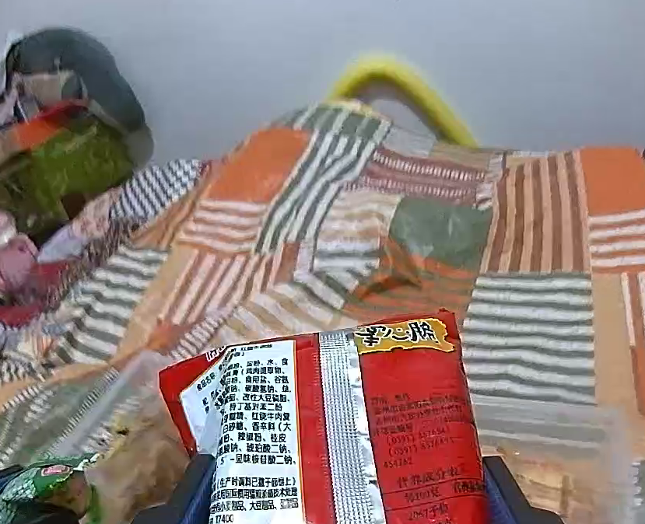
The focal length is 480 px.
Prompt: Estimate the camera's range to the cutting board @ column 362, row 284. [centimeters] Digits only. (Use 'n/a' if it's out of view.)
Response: n/a

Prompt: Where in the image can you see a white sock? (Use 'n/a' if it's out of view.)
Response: n/a

Prompt: I'm wondering how far point column 445, row 342 is from the red snack packet @ column 335, row 503. [centimeters] Digits only. (Use 'n/a' if it's out of view.)
Response: 5.5

Prompt: Estimate the real-world distance between the green packet @ column 36, row 487 and point column 180, row 36. [centimeters] Digits only. (Use 'n/a' if it's out of view.)
Response: 166.2

Prompt: Quick one: depth of point column 580, row 200? [centimeters] Digits only.
Response: 53.6

Prompt: Does point column 147, row 46 or point column 423, row 432 sit farther from the camera?
Response: point column 147, row 46

